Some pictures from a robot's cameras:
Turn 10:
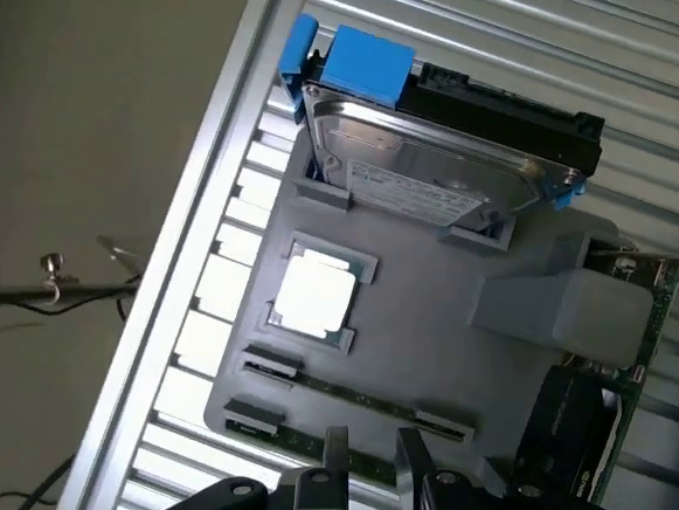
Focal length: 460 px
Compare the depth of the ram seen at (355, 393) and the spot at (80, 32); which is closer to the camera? The ram seen at (355, 393).
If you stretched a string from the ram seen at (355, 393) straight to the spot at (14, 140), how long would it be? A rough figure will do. 137 cm.
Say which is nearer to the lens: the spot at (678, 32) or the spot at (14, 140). The spot at (678, 32).
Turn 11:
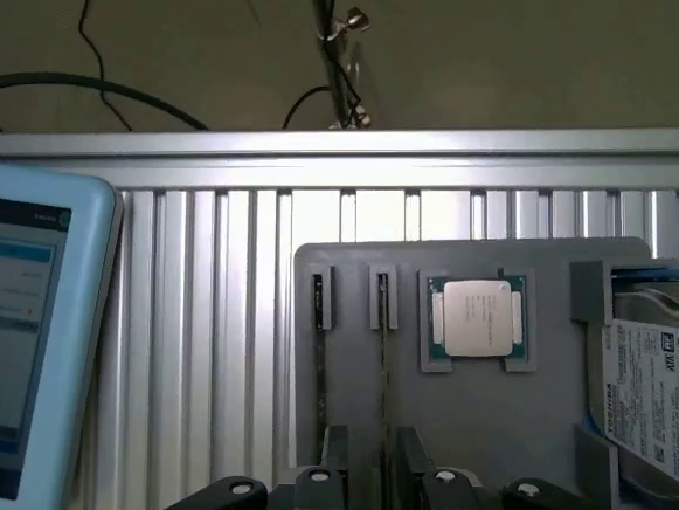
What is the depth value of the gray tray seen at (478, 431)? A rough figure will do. 26 cm.
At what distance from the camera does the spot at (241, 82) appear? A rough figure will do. 120 cm.
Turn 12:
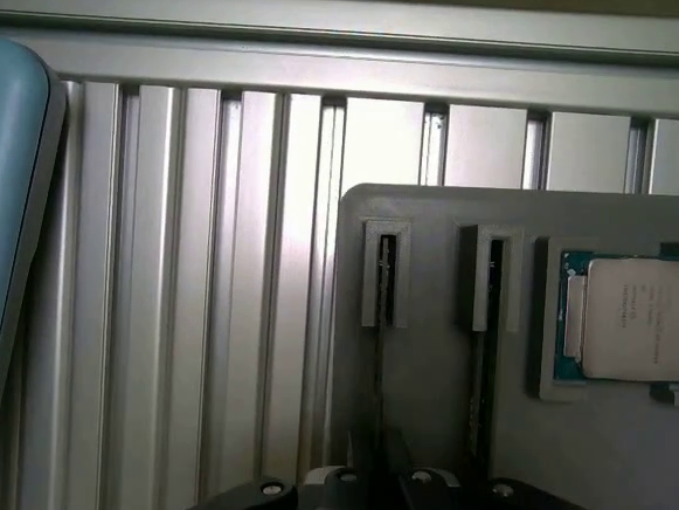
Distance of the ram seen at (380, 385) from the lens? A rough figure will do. 17 cm.
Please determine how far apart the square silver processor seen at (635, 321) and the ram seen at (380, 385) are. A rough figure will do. 9 cm.
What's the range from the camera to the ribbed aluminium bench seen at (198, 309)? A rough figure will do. 18 cm.
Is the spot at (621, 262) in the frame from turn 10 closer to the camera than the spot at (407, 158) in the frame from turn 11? Yes.
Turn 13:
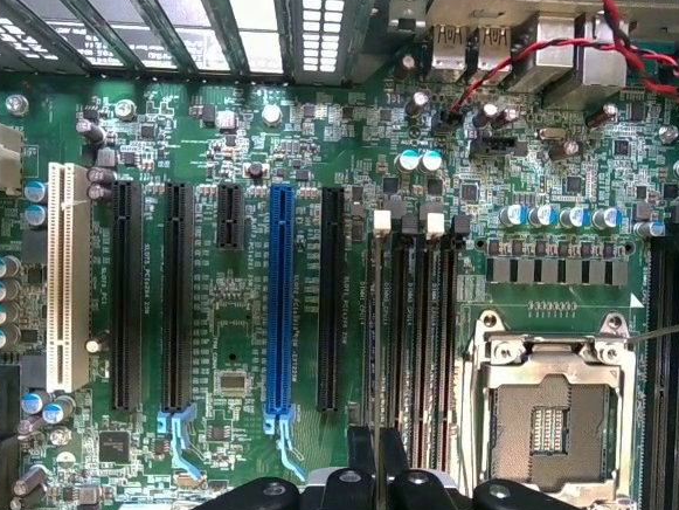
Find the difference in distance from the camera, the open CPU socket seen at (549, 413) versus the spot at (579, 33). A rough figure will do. 3 cm.
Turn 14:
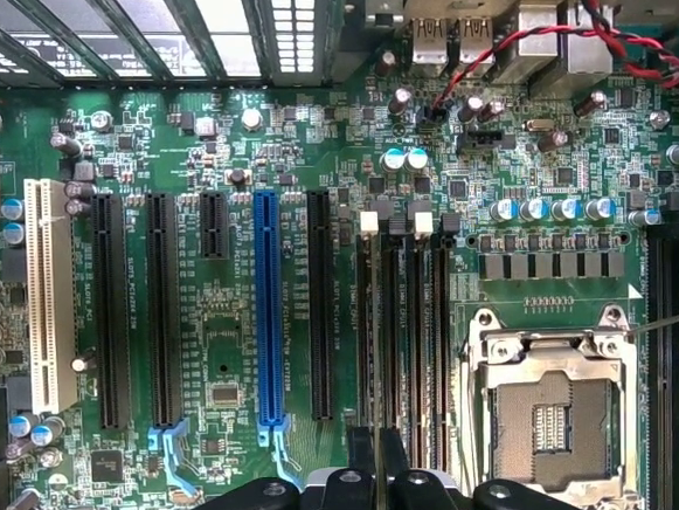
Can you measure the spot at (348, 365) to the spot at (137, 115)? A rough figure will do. 13 cm.
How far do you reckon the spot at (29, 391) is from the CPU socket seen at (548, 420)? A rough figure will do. 21 cm.
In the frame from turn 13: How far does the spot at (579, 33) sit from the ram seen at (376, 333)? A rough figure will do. 14 cm.
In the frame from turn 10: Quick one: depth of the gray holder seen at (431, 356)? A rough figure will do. 29 cm.
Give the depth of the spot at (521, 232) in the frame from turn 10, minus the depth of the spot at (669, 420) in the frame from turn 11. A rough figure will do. 11 cm.
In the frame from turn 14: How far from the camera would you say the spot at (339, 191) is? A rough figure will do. 19 cm.
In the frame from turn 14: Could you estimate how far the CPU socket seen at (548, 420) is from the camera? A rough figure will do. 19 cm.
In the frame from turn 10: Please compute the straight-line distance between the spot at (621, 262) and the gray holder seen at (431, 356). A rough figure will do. 12 cm.
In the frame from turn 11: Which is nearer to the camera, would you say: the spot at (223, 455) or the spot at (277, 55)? The spot at (223, 455).
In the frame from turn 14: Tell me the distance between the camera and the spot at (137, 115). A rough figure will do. 18 cm.
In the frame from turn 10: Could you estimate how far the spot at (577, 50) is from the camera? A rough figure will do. 31 cm.
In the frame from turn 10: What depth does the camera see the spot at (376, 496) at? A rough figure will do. 29 cm.
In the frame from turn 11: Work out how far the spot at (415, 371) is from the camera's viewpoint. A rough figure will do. 27 cm.
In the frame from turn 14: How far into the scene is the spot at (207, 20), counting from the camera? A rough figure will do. 14 cm.
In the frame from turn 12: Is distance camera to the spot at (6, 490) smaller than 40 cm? Yes.
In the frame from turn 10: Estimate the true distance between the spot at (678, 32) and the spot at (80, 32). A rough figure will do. 141 cm.
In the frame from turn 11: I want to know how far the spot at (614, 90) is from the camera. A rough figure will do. 116 cm.
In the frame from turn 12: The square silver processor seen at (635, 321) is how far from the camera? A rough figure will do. 16 cm.
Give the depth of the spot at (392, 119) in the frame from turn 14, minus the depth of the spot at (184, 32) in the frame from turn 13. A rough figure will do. 4 cm.
